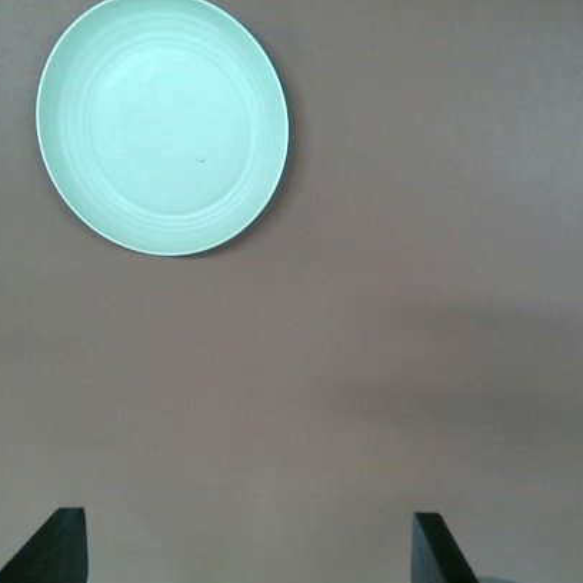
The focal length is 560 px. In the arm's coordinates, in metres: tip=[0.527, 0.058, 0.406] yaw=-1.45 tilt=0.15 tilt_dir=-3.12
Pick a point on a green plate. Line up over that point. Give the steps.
Green plate: pixel (160, 122)
Spot straight below the gripper: (281, 274)
Error right in the image ≈ -0.108 m
Error up in the image ≈ 0.145 m
Image right, in the arm's axes = (cos(yaw), sin(yaw)) = (cos(-1.45), sin(-1.45)) = (0.121, -0.993)
Image up, in the arm's axes = (-sin(yaw), cos(yaw)) = (0.993, 0.121)
Move = error right * image right + error up * image up = -0.108 * (0.121, -0.993) + 0.145 * (0.993, 0.121) = (0.131, 0.125) m
Target = tip + move = (0.527, 0.058) + (0.131, 0.125) = (0.658, 0.183) m
Distance to move = sqrt(0.131^2 + 0.125^2) = 0.181 m
Lined up already (within 0.02 m)? 0.181 >= 0.02, so no
